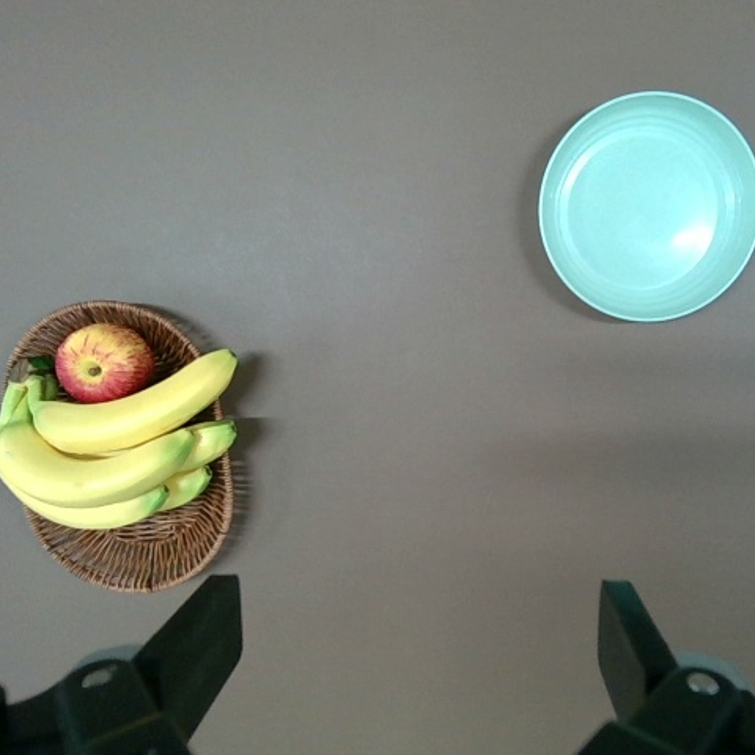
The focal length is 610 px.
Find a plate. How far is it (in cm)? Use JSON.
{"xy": [651, 181], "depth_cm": 55.2}
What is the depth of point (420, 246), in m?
0.567
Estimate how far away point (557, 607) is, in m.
0.611
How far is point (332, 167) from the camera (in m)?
0.559
